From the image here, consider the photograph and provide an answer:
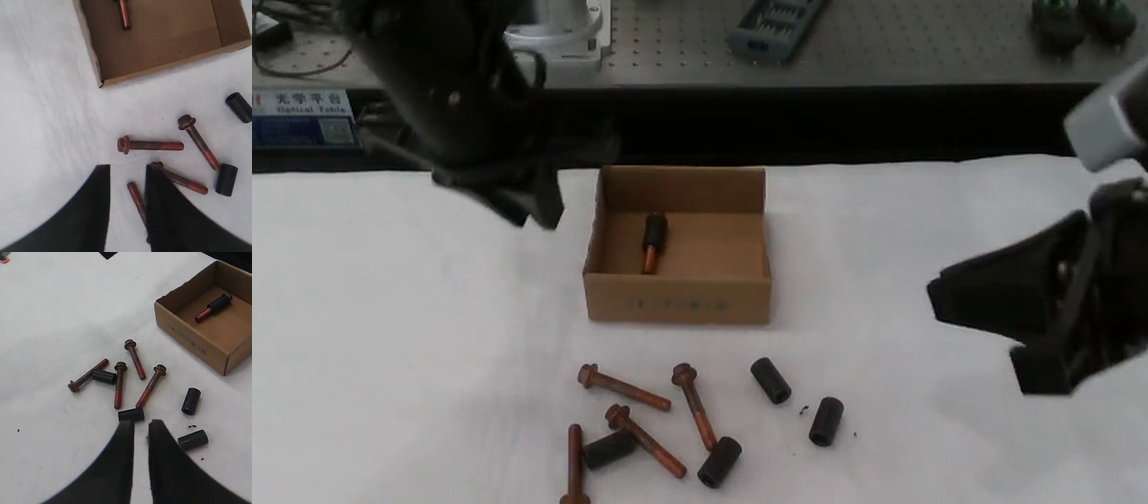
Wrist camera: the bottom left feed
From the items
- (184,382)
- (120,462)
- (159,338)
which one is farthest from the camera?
(159,338)

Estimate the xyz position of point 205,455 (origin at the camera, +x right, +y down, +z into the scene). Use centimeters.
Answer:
(9.7, 9.4, 31.3)

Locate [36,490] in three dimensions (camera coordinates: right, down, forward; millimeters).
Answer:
(-110, 138, 332)

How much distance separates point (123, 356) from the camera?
417 mm

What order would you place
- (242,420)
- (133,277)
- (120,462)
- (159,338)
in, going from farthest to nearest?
(133,277)
(159,338)
(242,420)
(120,462)

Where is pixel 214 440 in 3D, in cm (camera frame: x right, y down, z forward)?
(11.1, 7.8, 32.0)

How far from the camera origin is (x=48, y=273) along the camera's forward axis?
0.577 meters

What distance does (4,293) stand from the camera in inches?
22.28

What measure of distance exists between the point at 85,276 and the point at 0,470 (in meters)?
0.400

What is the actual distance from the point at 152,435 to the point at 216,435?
252 millimetres

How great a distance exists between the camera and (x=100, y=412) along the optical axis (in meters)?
0.371

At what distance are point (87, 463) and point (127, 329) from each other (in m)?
0.230

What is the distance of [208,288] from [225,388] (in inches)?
8.27

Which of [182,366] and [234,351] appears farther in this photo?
[182,366]

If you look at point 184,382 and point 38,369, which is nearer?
point 184,382

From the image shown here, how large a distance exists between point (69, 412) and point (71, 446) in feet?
0.164

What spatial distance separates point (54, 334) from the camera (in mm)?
472

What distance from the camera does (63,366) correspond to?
1.408 ft

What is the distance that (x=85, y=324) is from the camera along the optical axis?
0.473 m

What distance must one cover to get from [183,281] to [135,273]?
4.15 inches

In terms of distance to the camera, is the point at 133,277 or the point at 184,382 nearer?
the point at 184,382

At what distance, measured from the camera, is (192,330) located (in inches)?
14.06

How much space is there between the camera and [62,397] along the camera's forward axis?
0.397 metres
